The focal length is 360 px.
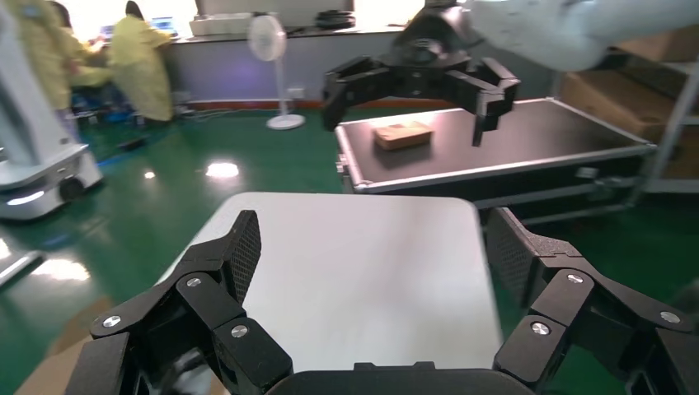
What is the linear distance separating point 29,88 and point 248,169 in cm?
133.3

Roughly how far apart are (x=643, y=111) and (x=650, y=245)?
702 mm

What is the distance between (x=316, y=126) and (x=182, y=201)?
152.0 centimetres

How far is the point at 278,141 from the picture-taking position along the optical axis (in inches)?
121.98

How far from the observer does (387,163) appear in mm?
1507

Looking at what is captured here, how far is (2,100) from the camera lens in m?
2.00

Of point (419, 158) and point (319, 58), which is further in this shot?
point (319, 58)

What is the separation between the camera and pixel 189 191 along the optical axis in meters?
2.41

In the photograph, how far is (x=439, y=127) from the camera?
1814 millimetres

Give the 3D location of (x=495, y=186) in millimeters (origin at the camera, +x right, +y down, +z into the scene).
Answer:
(606, -65, 1493)

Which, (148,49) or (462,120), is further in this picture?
(148,49)

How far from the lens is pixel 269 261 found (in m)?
0.67

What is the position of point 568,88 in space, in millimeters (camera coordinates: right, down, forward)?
(1528, -798, 2496)

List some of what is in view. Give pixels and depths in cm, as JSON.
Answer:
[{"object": "black case", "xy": [494, 148], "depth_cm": 160.8}]

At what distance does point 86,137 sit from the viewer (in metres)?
3.18

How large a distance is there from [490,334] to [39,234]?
2.49 metres

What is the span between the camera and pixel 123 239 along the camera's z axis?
1991 mm

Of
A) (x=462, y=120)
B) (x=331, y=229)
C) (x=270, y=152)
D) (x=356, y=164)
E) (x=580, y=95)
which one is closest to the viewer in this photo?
(x=331, y=229)
